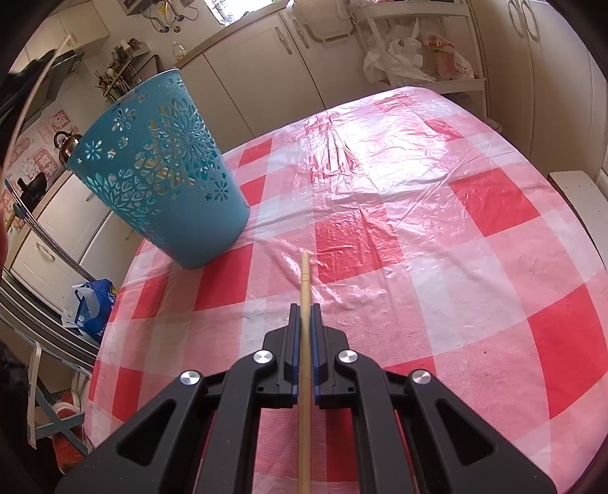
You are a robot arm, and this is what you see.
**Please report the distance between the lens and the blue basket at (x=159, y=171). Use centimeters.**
Estimated at 13.4cm.

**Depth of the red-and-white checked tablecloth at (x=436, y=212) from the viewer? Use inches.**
The red-and-white checked tablecloth at (x=436, y=212) sits about 5.5in away.

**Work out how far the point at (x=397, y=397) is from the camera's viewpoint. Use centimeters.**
About 6.4cm from the camera.

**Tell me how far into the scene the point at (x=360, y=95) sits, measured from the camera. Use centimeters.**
Around 78.2cm.

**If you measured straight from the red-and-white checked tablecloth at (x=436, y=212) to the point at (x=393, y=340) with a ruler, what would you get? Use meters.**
~0.091m

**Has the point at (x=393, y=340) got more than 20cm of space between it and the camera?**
No

